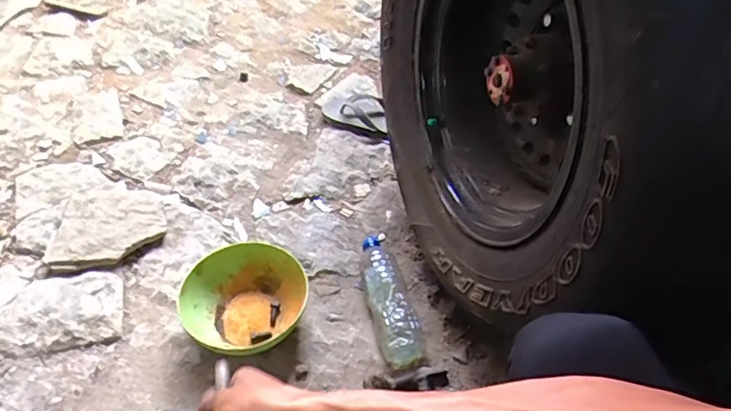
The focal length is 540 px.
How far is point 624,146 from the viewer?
0.417 m

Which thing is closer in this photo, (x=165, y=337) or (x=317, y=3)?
(x=165, y=337)

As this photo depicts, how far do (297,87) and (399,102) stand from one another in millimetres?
477

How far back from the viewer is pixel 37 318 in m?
0.829

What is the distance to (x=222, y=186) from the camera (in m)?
1.073

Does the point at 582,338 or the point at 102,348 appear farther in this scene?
the point at 102,348

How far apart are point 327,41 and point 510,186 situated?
837mm

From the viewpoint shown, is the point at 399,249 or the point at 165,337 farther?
the point at 399,249

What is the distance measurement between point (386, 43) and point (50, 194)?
0.689 m

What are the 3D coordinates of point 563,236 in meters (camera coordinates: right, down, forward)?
(0.191, 0.030, 0.526)

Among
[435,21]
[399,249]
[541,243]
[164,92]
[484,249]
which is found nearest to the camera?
[541,243]

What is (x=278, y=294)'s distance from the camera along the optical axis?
893 mm

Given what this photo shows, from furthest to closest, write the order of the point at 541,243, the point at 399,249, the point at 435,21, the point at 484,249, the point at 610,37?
the point at 399,249 → the point at 435,21 → the point at 484,249 → the point at 541,243 → the point at 610,37

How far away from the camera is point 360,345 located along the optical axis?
85.0 cm

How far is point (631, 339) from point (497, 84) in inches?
14.07

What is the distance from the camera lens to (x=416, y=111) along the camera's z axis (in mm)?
847

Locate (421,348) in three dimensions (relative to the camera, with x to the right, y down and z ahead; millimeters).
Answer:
(85, 218, 828)

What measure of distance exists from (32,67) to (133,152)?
1.303ft

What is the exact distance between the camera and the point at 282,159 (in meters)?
1.141

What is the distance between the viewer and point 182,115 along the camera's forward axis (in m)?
1.226

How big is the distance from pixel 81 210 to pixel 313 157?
447mm

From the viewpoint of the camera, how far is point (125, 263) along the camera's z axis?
940mm

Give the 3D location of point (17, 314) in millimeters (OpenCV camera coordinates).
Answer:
(-532, 167, 831)
